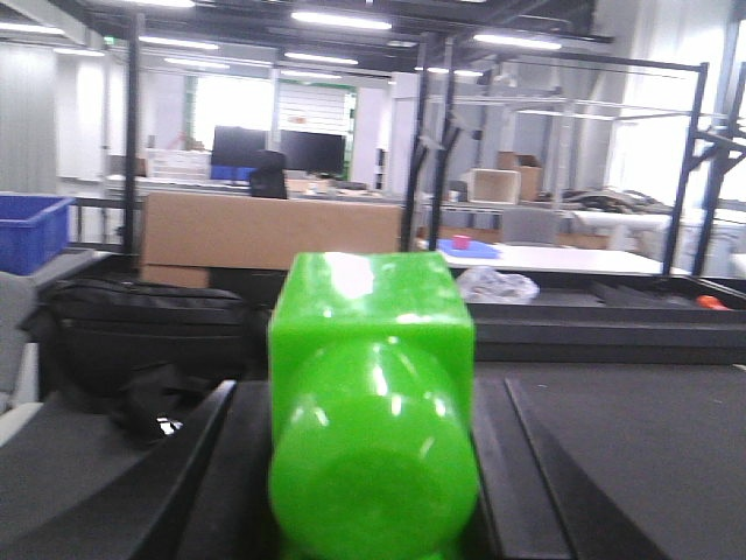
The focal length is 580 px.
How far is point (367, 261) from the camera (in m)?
0.113
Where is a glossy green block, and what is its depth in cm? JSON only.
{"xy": [373, 351], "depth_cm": 8.7}
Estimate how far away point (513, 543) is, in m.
0.073
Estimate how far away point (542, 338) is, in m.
1.036
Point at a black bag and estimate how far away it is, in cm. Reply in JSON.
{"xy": [141, 333], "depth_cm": 79.9}
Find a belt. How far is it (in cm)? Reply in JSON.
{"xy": [630, 456], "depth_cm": 77.9}
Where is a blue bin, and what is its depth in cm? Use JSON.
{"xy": [29, 228], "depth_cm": 145.3}
